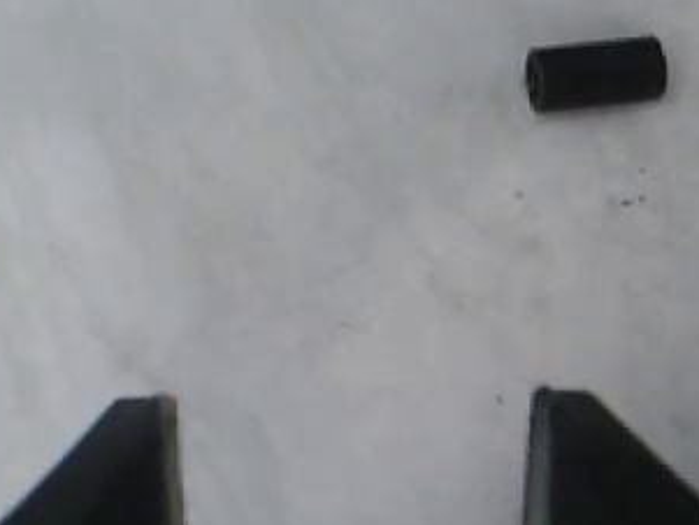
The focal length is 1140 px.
Let me know the depth of the surface at 649,491. I need it in millimeters. Answer: Roughly 95 mm
What depth would a depth sensor at the camera report for the loose sleeve at 595,73? I need it in millimeters. Answer: Roughly 298 mm
Say the depth of the surface at 516,36. I need it in millimeters. Answer: Roughly 314 mm
